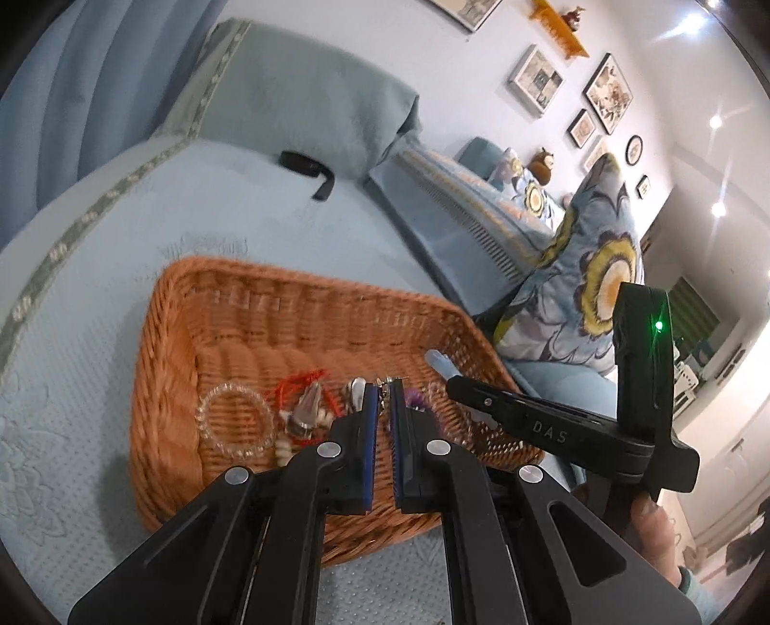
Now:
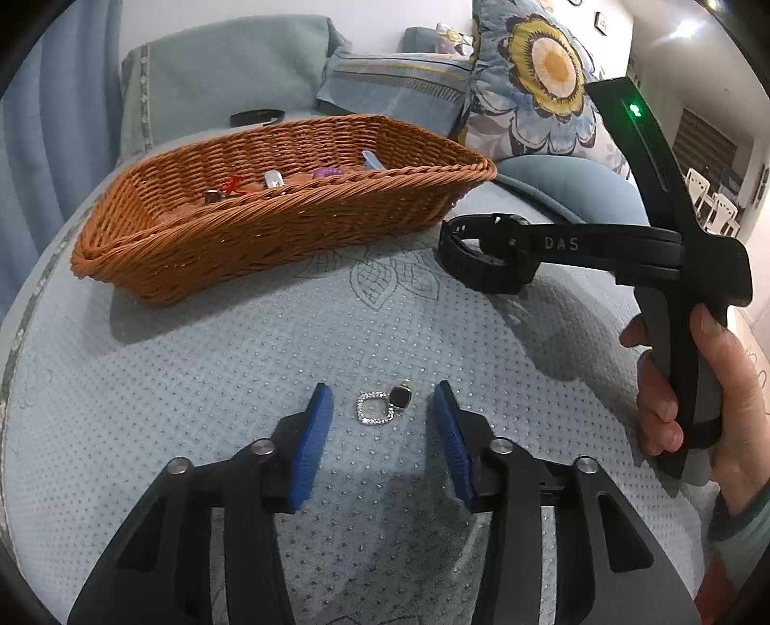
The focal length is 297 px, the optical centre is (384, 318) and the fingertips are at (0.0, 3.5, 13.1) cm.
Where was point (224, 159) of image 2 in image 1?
[298, 306]
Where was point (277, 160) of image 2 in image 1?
[351, 329]
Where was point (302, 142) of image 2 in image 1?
[381, 317]
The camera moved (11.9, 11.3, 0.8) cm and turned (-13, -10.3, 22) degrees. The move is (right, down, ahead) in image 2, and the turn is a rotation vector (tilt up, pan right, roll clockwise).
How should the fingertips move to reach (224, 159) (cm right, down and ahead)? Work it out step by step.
In image 1: (298, 306)
Lens distortion: too large to triangulate
Estimated depth ≈ 22.6 cm
Right of the camera ≈ -15.5 cm
Down from the camera ≈ -15.4 cm
Offset = (right, down, depth) - fingertips = (-15.5, -15.4, 22.6) - (0.0, 3.5, 13.1) = (-15.5, -18.9, 9.5) cm
Between the fingers? no
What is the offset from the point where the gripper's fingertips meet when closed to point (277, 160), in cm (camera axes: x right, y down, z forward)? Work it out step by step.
In image 1: (351, 329)
Lens distortion: too large to triangulate
Estimated depth ≈ 25.3 cm
Right of the camera ≈ -10.7 cm
Down from the camera ≈ -15.8 cm
Offset = (right, down, depth) - fingertips = (-10.7, -15.8, 25.3) - (0.0, 3.5, 13.1) = (-10.7, -19.3, 12.2) cm
Between the fingers? no
